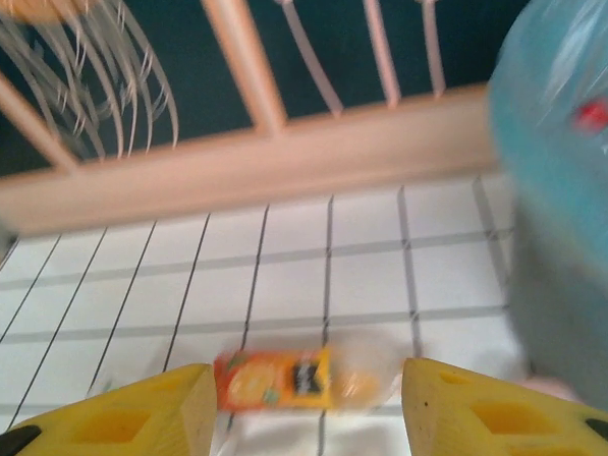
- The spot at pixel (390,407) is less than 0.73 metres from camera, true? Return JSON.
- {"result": true}
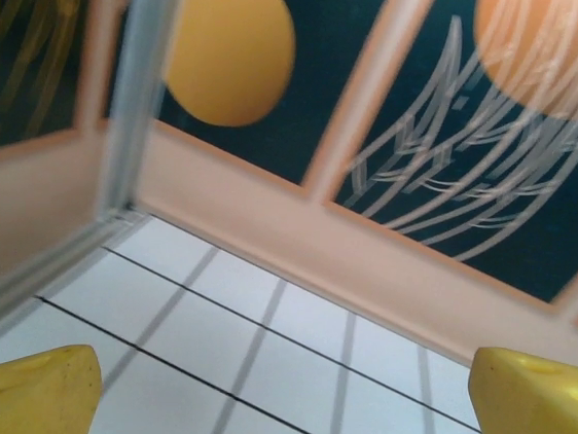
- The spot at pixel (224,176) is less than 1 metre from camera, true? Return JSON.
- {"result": true}
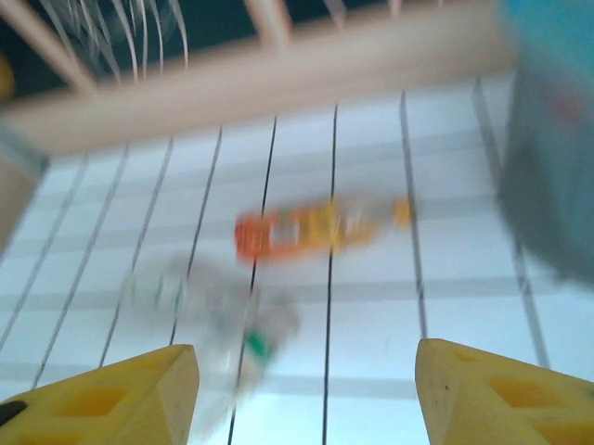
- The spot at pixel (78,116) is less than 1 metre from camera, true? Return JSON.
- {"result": true}
